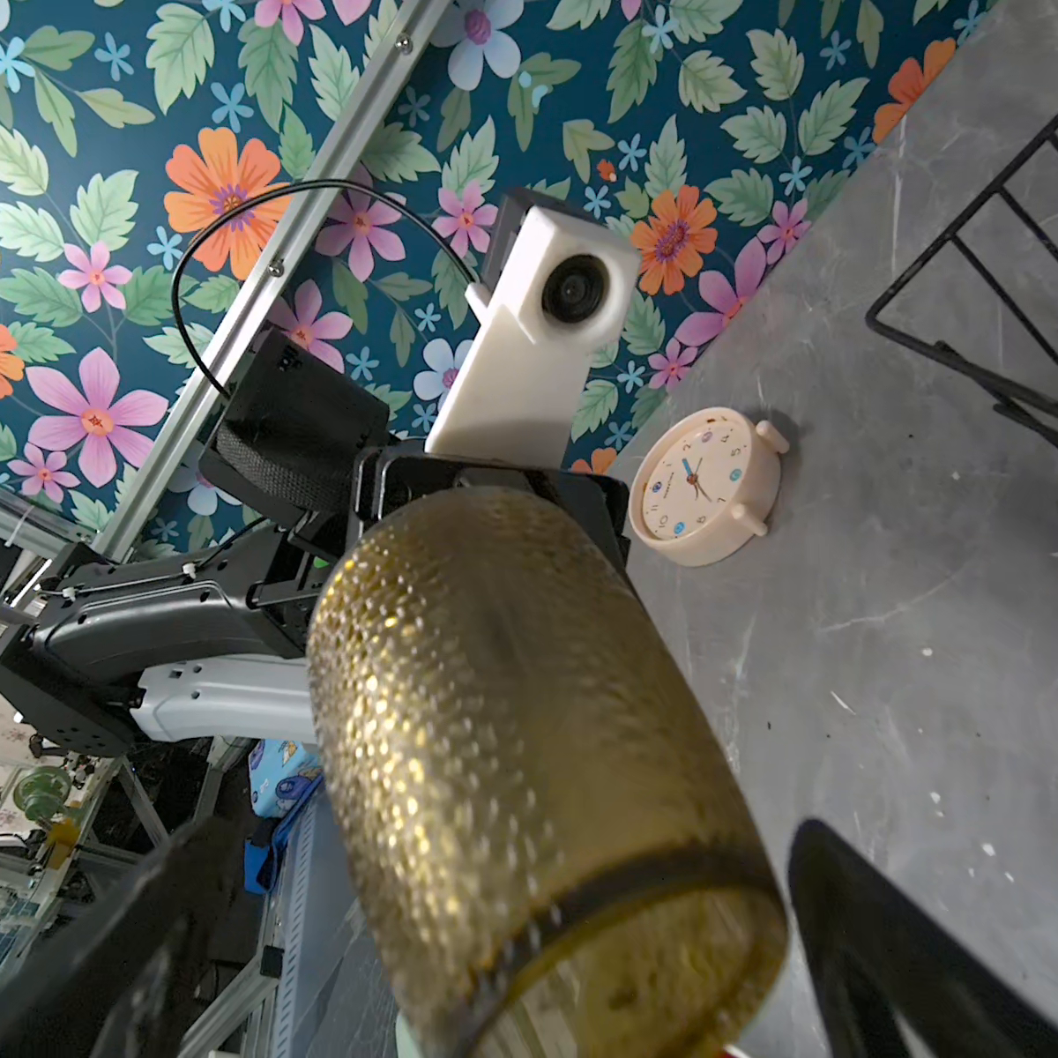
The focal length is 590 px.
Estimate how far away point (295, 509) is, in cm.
26.5
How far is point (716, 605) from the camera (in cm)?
45.4
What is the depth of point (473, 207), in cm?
59.8
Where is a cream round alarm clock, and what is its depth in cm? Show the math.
Position in the image: (702, 494)
Edges: (685, 564), (724, 408)
Apparent span = sqrt((724 - 685)**2 + (564 - 408)**2) = 161 px
Real span ~ 13.0 cm
Distance = focal length * real span / apparent span = 590 * 13.0 / 161 = 47.6 cm
